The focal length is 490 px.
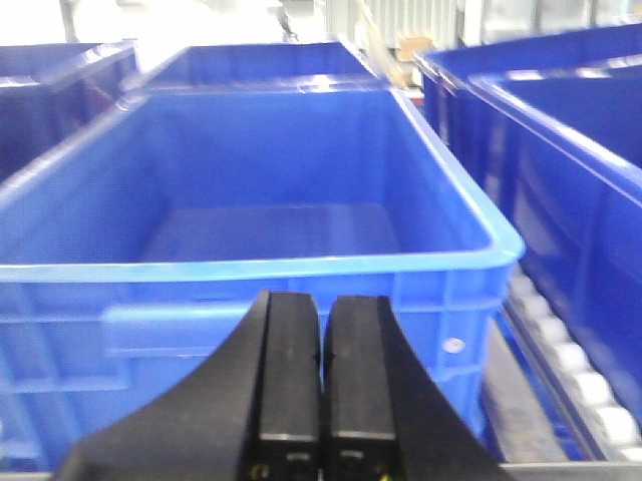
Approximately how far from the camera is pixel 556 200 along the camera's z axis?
44.0cm

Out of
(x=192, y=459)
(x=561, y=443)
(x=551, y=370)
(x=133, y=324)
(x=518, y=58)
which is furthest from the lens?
(x=518, y=58)

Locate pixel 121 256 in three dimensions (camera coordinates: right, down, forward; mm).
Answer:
(-187, 38, 499)

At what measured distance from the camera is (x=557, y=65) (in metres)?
0.94

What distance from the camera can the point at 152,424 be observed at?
0.227 feet

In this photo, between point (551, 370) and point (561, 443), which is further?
point (551, 370)

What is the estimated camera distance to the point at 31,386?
0.27 meters

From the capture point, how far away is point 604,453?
33.7 centimetres

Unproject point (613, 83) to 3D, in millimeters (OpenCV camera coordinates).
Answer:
(395, -174, 644)

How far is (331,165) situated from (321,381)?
55.6cm

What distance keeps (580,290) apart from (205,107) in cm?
44.9

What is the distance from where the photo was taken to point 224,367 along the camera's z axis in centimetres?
8.5

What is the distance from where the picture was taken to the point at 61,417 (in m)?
0.28

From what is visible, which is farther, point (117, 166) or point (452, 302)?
point (117, 166)

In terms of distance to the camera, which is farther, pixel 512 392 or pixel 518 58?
pixel 518 58

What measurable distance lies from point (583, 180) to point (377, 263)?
0.780ft

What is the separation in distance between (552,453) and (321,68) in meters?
0.87

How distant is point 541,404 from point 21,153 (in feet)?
2.27

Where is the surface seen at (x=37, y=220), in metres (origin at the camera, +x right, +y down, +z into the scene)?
(-0.190, 0.002, 0.351)

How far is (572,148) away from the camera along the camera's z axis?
39.2cm

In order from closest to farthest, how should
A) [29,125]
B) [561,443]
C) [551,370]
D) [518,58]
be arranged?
[561,443], [551,370], [29,125], [518,58]

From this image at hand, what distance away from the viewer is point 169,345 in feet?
0.79

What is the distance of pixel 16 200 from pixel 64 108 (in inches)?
18.06
